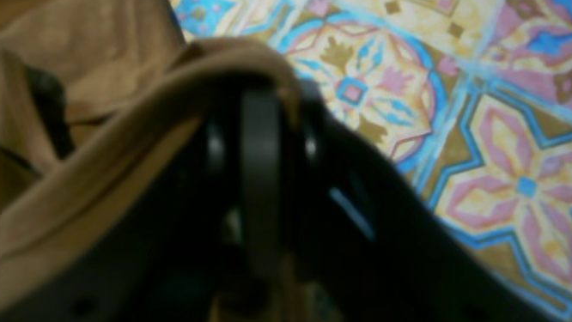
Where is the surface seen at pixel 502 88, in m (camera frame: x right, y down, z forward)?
(0.105, -0.035, 0.230)

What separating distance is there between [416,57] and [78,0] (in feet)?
0.531

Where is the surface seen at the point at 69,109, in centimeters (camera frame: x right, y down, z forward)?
(-9.1, -2.2, 19.6)

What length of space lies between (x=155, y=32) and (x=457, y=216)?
15.5cm

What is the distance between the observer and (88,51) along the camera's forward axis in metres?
0.201

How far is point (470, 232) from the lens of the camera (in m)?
0.209

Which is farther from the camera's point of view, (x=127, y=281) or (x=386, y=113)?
(x=386, y=113)

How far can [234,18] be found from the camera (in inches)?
9.47

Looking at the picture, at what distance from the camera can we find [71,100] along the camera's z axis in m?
0.198

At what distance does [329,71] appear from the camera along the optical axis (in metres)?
0.232

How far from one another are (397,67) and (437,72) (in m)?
0.020

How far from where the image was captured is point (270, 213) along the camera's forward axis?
93mm

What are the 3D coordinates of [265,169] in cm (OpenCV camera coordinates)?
(-0.4, 0.2, 9.0)

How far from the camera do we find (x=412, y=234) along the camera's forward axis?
72 mm

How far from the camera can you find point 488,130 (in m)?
0.223

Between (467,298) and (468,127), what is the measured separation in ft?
0.582

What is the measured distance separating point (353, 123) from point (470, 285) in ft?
0.537

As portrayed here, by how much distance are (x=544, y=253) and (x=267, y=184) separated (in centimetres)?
16.7

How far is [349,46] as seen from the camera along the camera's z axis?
23.6cm

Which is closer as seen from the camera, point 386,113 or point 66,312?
point 66,312

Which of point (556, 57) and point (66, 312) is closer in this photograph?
point (66, 312)
